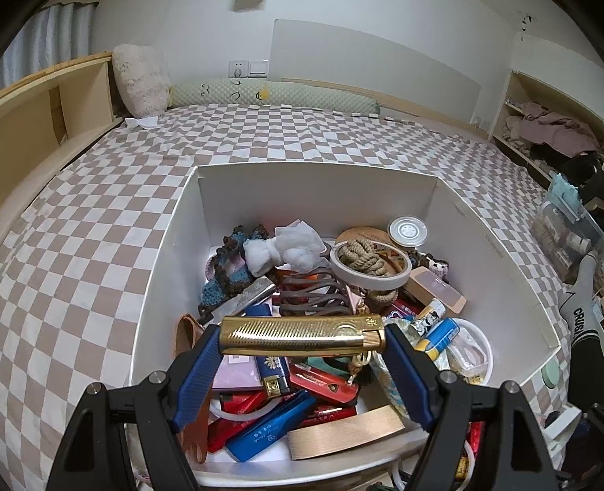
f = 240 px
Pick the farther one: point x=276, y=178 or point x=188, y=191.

point x=276, y=178

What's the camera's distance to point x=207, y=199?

254 millimeters

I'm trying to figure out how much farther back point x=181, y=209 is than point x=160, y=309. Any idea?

56 millimeters

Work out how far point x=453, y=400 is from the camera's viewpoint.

53 millimeters

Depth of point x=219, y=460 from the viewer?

125 millimeters

